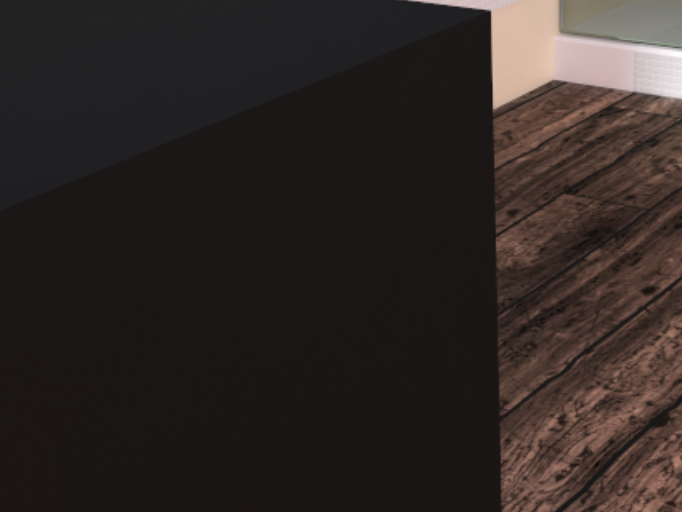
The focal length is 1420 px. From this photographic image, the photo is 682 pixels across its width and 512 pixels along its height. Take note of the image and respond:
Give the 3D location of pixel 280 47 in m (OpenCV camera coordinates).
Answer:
(-0.06, -0.21, 1.44)

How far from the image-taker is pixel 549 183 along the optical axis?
322 centimetres

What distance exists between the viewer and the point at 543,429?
2230 millimetres

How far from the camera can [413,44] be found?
143cm

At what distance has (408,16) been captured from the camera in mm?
1526

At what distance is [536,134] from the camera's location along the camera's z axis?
3.54 m

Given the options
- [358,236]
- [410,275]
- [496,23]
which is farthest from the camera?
[496,23]

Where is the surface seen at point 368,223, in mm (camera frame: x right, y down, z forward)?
(28, -32, 1441)

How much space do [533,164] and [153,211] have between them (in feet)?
7.36

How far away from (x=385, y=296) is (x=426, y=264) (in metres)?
0.07

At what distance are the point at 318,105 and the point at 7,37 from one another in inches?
15.8

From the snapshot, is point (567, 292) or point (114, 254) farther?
point (567, 292)

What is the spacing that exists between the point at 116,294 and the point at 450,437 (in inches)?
24.7

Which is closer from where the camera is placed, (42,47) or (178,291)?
(178,291)

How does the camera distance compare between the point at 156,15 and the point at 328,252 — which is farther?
the point at 156,15

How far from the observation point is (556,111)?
3699mm

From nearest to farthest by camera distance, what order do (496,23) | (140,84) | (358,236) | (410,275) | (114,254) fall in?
(114,254)
(140,84)
(358,236)
(410,275)
(496,23)

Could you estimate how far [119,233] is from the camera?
1165 millimetres

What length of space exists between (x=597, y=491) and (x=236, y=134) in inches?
40.8

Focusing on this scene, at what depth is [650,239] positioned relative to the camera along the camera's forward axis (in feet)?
9.48

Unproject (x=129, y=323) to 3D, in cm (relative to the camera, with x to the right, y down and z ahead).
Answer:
(-18, 6, 120)

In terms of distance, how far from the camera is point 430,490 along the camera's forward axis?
1685 mm

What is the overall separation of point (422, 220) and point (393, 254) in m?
0.06
